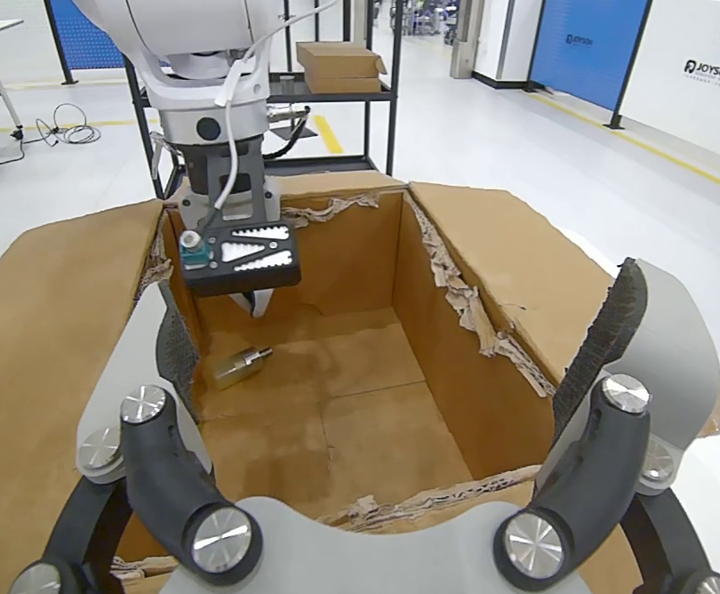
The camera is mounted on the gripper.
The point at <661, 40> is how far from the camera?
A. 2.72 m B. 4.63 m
A
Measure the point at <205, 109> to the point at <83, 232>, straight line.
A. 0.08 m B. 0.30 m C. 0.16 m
C
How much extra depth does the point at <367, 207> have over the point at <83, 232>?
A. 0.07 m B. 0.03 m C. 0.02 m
A
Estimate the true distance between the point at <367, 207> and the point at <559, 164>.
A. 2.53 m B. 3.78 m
A
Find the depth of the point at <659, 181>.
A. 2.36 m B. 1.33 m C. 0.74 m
A
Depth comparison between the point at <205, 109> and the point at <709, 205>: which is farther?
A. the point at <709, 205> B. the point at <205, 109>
A
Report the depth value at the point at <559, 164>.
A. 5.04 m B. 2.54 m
B
